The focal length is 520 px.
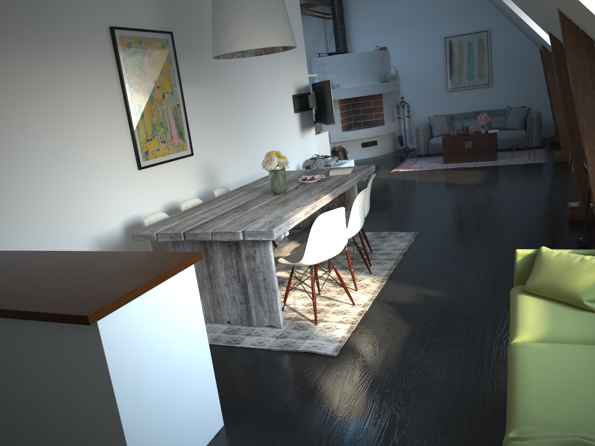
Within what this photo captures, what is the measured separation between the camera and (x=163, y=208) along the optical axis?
4.78 meters

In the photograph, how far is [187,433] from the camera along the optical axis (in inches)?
92.9

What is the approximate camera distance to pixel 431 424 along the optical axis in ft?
7.96

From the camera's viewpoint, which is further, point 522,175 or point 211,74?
point 522,175

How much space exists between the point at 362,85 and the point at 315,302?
867 centimetres

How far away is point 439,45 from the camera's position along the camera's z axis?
11.5 m

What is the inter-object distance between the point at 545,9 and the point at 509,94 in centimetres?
823

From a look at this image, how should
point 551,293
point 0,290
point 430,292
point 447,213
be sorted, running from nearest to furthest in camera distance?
point 0,290 → point 551,293 → point 430,292 → point 447,213

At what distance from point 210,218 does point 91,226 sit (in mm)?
973

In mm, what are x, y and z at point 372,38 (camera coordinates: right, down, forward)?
(1751, -4294, 11994)

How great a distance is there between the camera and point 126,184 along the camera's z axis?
4.35 metres

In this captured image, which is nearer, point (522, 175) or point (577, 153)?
point (577, 153)

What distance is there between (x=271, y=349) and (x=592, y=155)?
91.7 inches

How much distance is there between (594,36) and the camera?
2.82 meters

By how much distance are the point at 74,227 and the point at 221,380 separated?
1704 mm

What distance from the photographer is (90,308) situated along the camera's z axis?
189 centimetres

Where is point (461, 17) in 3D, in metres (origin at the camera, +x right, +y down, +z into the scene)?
(3.54, -4.44, 11.14)

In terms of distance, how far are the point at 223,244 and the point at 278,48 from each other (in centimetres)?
190

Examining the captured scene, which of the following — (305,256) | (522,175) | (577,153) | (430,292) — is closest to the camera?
(305,256)

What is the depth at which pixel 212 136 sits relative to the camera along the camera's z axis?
552 centimetres

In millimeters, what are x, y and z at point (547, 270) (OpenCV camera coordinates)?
(1237, 238, 2554)

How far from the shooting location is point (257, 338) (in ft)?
11.6

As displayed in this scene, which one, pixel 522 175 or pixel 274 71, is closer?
pixel 274 71
